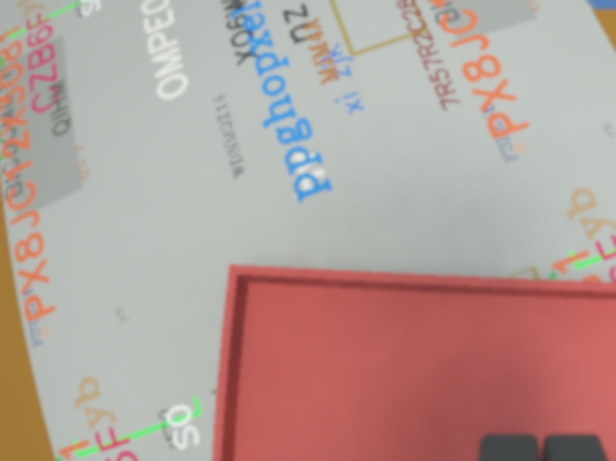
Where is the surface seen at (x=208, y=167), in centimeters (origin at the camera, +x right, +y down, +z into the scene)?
(-3.4, -2.1, 22.7)

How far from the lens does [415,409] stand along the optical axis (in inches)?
7.41

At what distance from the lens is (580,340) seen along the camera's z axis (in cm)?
18.3

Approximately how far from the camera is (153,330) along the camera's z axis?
215mm

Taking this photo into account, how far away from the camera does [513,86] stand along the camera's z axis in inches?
8.43

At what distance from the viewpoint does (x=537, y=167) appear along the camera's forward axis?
0.20m

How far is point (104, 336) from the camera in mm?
218

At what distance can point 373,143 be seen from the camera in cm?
21.8

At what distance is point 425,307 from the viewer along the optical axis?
0.20 meters

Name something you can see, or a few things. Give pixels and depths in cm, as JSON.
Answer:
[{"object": "tray", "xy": [393, 457], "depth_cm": 18.5}]
